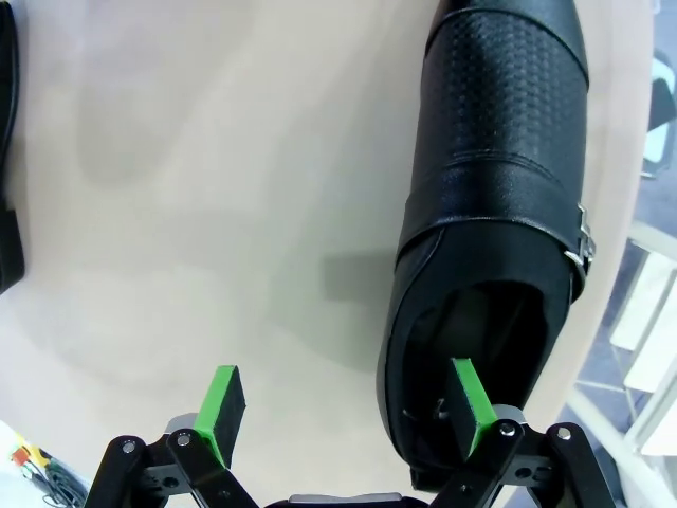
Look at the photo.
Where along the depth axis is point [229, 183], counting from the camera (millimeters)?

Around 220 millimetres

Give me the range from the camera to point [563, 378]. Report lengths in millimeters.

Around 225 millimetres

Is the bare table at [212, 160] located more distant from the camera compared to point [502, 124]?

Yes

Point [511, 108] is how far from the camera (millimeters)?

Around 121 millimetres

